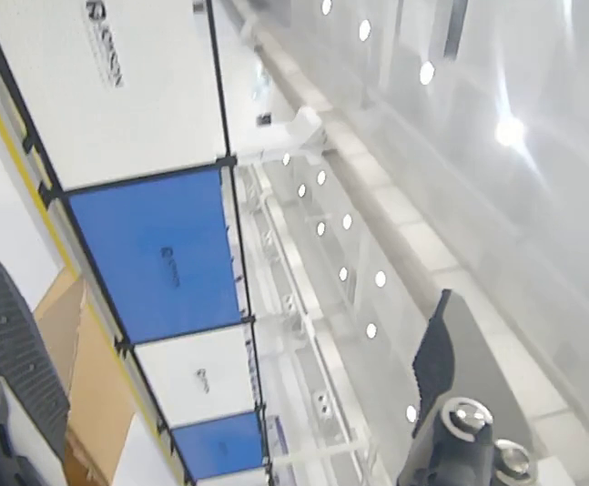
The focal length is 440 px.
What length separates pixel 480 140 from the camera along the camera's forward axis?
9046 millimetres

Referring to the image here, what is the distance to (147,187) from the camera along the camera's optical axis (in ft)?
8.48

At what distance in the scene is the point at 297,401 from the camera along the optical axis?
863.2cm

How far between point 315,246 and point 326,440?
4.67 m

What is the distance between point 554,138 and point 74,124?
305.17 inches

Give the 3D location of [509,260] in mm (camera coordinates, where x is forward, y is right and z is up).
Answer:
(8822, 4028, -356)

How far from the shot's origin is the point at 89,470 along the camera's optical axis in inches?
20.18

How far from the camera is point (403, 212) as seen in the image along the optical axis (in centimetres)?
1049.3

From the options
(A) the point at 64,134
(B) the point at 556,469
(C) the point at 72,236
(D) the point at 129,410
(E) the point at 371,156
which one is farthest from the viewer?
(E) the point at 371,156

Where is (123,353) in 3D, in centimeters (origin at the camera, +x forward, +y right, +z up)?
(340.9, -140.8, -91.8)

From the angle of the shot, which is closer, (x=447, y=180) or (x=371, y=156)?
(x=447, y=180)

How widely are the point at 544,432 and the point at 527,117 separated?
5.34 meters

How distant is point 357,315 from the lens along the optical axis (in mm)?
10773

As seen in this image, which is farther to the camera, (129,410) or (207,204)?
(207,204)

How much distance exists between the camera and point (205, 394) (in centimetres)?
405.0

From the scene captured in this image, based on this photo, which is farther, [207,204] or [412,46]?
[412,46]

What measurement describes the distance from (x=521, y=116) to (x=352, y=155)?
3918 millimetres

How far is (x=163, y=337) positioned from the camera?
3437 millimetres

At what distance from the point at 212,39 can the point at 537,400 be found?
8.34 meters

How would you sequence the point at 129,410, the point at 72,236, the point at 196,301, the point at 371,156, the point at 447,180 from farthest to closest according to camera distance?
the point at 371,156, the point at 447,180, the point at 196,301, the point at 72,236, the point at 129,410

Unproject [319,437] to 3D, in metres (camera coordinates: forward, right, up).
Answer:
(8.379, 0.499, -3.792)

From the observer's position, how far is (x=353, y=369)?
9729 millimetres

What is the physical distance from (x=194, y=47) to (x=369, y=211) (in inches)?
339.99
